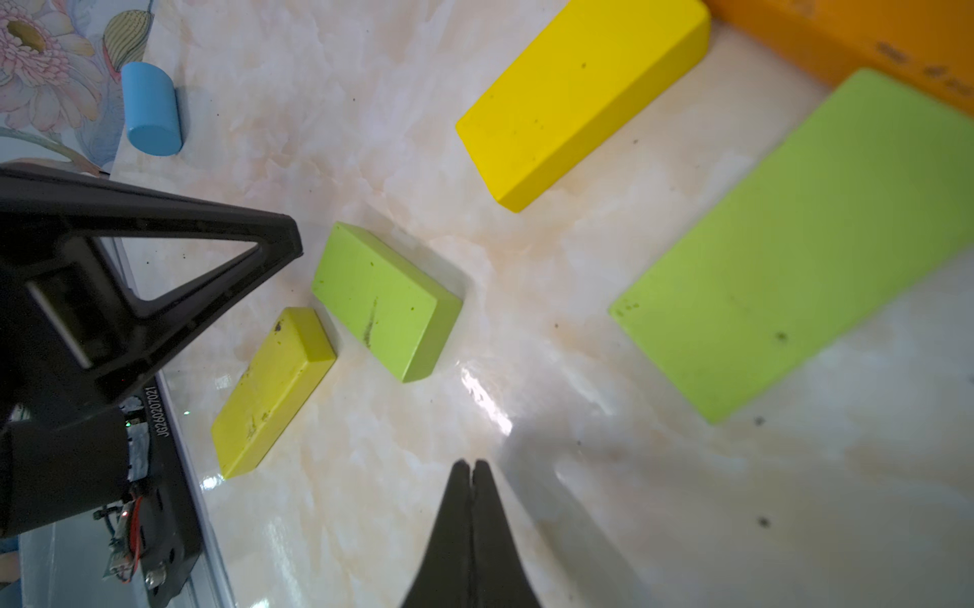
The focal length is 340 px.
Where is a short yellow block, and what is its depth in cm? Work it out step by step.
Pixel: (614, 49)
Endpoints: (541, 32), (620, 126)
Apparent span = √((620 − 541)² + (126 − 32)²) = 123 px
Real span ≈ 3.2 cm
Depth = focal length × real span ÷ apparent span = 340 × 3.2 ÷ 123 = 8.8 cm
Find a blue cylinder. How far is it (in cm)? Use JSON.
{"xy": [153, 136], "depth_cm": 24.2}
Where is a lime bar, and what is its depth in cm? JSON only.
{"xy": [850, 212], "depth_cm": 6.1}
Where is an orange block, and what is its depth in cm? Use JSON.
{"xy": [840, 34], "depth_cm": 6.3}
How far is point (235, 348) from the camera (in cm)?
19.9
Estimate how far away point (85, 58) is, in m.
0.328
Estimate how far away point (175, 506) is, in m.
0.210
